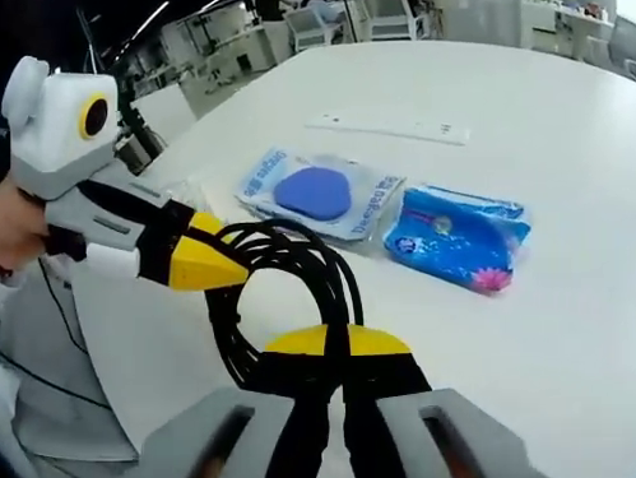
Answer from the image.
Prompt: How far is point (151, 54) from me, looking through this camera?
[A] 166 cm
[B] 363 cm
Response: B

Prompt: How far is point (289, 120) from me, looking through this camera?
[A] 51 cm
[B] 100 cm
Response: A

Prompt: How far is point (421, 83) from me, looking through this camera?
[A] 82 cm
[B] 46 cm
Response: B

